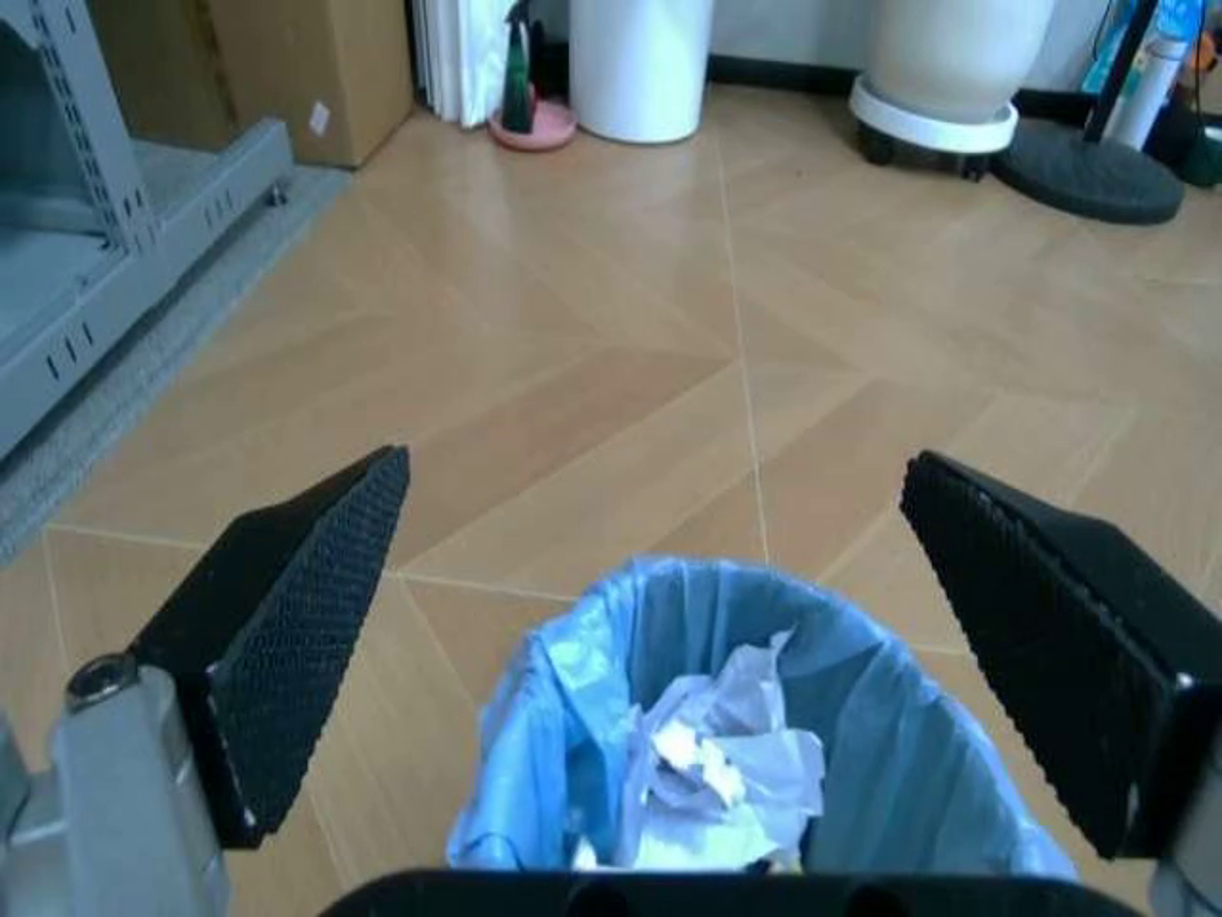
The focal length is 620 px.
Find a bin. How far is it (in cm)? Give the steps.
Location: (638, 52)
Opposite edges: (571, 71), (705, 71)
Size in the image = 705 - 571 = 134 px
Real size ≈ 32.6 cm
Distance = focal length · real size / size in the image = 620 · 32.6 / 134 = 150.8 cm
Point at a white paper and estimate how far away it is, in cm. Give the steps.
Location: (722, 788)
Opposite edges: (629, 751), (821, 751)
Size in the image = 821 - 629 = 192 px
Real size ≈ 9.7 cm
Distance = focal length · real size / size in the image = 620 · 9.7 / 192 = 31.3 cm
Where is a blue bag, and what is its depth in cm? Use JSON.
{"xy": [919, 791], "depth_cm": 30.9}
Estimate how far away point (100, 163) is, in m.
0.818
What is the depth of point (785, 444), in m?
0.850
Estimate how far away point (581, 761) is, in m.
0.312
